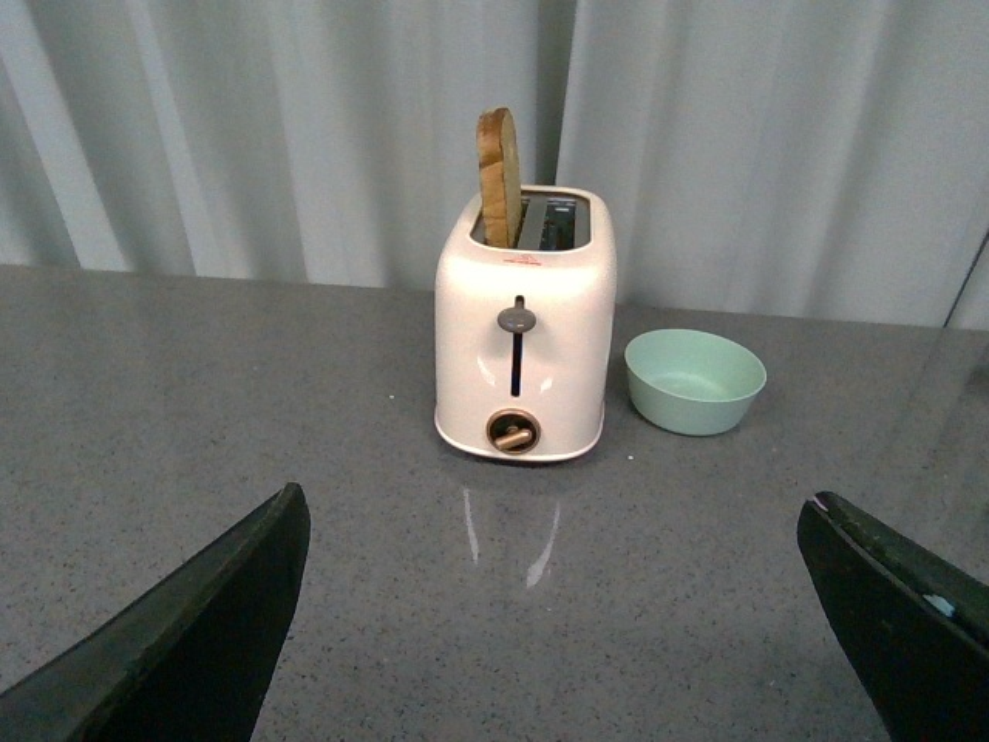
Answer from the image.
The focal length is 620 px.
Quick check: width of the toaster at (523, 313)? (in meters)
0.119 m
